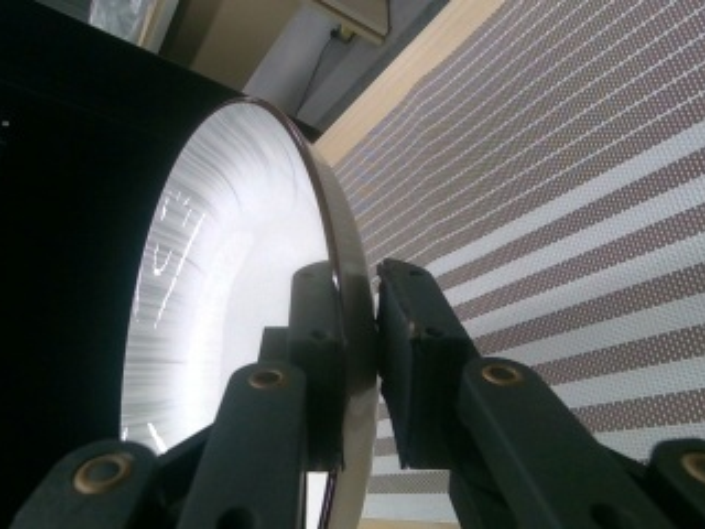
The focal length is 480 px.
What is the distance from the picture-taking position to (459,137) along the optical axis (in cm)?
32.9

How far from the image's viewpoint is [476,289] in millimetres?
287

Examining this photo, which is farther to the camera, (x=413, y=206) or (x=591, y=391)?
(x=413, y=206)

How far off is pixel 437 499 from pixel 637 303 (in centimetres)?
15.3

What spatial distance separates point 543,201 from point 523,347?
7.8 cm

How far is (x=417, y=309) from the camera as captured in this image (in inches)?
3.30

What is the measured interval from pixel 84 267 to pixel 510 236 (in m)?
1.333

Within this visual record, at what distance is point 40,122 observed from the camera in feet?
4.176

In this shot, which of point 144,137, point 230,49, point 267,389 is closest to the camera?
point 267,389

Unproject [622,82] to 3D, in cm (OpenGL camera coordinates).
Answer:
(13.0, 8.8, -24.2)

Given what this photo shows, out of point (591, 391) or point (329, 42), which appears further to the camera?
point (329, 42)

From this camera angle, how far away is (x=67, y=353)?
4.004 ft

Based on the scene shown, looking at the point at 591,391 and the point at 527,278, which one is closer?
the point at 591,391

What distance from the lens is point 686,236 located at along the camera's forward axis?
0.674 ft

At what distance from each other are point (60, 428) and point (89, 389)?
11.7cm

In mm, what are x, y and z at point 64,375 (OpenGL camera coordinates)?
(-760, -295, -1204)

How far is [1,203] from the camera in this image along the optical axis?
1.205 m

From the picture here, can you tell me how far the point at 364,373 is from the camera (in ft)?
0.297

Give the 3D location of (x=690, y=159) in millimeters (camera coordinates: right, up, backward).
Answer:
(140, 44, -210)

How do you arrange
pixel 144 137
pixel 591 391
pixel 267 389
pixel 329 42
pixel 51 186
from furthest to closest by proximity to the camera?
1. pixel 329 42
2. pixel 144 137
3. pixel 51 186
4. pixel 591 391
5. pixel 267 389

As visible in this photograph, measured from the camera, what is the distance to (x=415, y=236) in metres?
0.343

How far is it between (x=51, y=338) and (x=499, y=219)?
4.245 ft

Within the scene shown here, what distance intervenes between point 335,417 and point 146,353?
0.169 m
